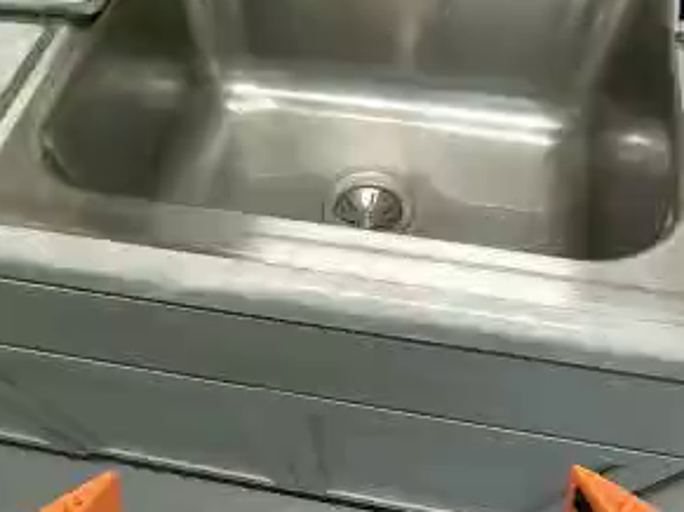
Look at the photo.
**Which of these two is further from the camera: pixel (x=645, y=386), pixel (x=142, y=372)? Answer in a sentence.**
Between pixel (x=645, y=386) and pixel (x=142, y=372), the greater distance from the camera belongs to pixel (x=142, y=372).

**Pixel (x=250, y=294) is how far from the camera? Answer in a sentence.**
The camera sees pixel (x=250, y=294) at a depth of 41.4 cm.

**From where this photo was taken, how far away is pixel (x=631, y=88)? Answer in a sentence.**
Looking through the camera, pixel (x=631, y=88) is about 60.7 cm away.

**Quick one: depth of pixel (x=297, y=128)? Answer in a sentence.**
The estimated depth of pixel (x=297, y=128) from the camera is 79.8 cm.

